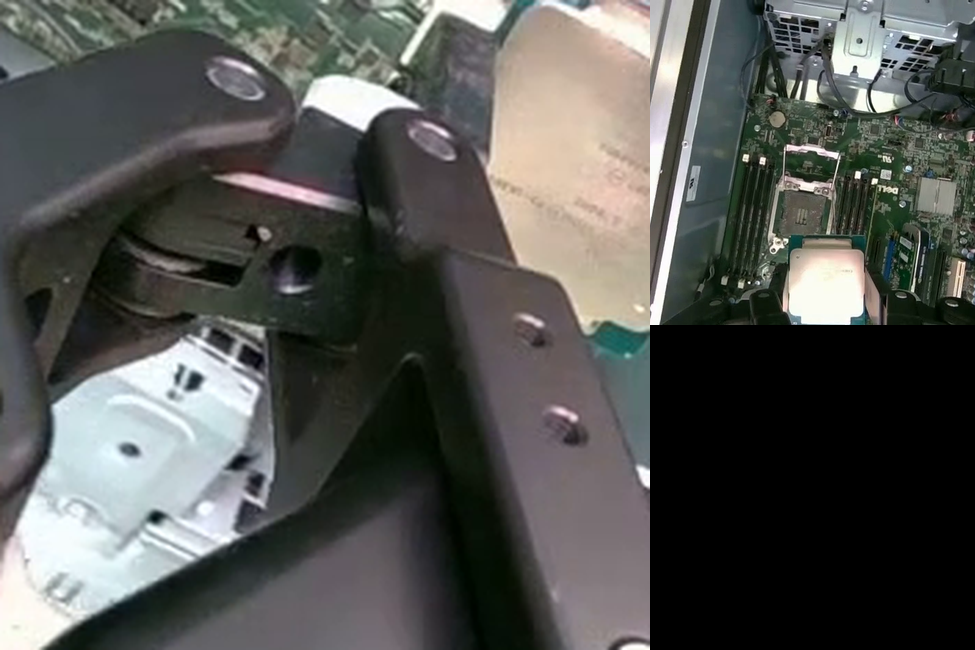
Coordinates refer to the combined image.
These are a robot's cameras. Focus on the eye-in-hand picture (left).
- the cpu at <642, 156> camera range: 0.139 meters
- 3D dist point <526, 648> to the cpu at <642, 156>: 0.091 meters
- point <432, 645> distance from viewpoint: 0.067 meters
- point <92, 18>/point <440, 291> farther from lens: point <92, 18>
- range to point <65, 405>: 0.331 meters
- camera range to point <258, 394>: 0.328 meters
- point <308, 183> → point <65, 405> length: 0.239 meters
